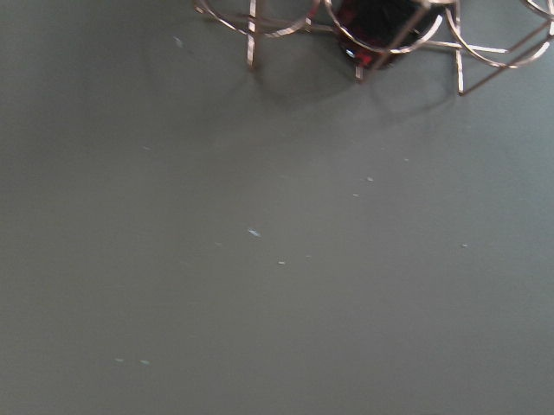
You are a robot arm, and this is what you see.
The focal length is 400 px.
- How far into the scene is the surface at (238, 236), counting from the camera? A rough figure will do. Don't use digits.
- Thirty centimetres
- Check: the surface at (74, 144) nearer than 60 centimetres to camera? Return a boolean.
- True
- is the surface at (48, 341) closer than 20 centimetres to the camera
Return a boolean.
- False
- The surface at (74, 144) to the surface at (177, 305), how far? A rough figure will do. Don't use digits.
- Fourteen centimetres
- need distance the surface at (238, 236) to the surface at (79, 136)
A rough figure will do. Don't use digits.
- Fourteen centimetres
- which is deeper the surface at (177, 305) or the surface at (496, 28)
- The surface at (496, 28)
